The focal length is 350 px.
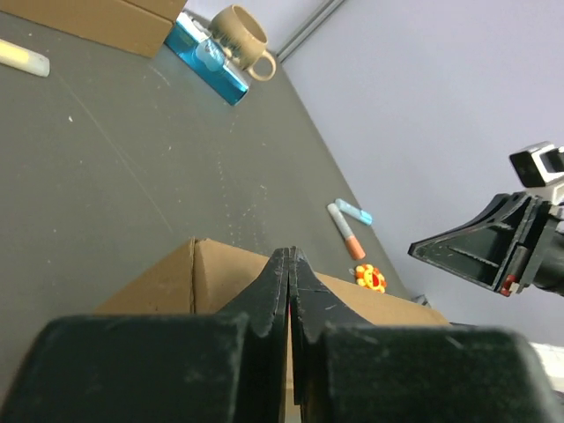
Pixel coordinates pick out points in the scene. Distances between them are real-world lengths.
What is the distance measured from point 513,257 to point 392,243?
0.500 metres

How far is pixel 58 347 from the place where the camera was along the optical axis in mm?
33

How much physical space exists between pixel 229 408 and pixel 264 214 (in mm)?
482

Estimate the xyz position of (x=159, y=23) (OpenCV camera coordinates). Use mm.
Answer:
(-167, -249, 450)

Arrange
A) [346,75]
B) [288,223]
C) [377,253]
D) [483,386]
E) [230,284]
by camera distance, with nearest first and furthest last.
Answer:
[483,386] → [230,284] → [288,223] → [377,253] → [346,75]

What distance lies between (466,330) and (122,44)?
530 millimetres

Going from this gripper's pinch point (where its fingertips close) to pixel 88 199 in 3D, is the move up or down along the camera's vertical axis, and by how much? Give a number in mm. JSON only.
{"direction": "up", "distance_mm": 31}

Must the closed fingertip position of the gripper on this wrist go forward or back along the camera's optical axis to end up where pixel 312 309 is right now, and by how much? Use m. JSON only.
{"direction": "back", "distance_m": 0.066}

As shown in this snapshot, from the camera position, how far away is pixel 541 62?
63.5 cm

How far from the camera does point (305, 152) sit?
2.386 ft

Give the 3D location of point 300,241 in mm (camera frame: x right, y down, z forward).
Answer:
(22, 47, 546)

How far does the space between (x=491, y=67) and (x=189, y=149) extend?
61.8 centimetres

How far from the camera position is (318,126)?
2.973ft

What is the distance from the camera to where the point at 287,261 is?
127 mm

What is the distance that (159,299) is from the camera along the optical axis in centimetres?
14.6

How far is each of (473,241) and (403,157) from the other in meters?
0.483

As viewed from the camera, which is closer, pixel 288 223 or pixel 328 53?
pixel 288 223

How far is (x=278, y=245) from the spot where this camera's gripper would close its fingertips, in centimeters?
35.2

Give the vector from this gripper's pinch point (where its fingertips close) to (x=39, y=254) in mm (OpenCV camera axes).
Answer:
(-194, 14, 117)

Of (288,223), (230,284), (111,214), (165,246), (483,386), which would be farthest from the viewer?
(288,223)

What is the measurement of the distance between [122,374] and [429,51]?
86.3 cm

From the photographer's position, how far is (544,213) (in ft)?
1.044

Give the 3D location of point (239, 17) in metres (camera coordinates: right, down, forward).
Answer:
(-0.084, -0.349, 0.611)

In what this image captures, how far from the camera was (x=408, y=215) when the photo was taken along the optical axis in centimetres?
79.2

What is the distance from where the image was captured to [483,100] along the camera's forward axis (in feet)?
2.268

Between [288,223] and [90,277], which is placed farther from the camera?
[288,223]
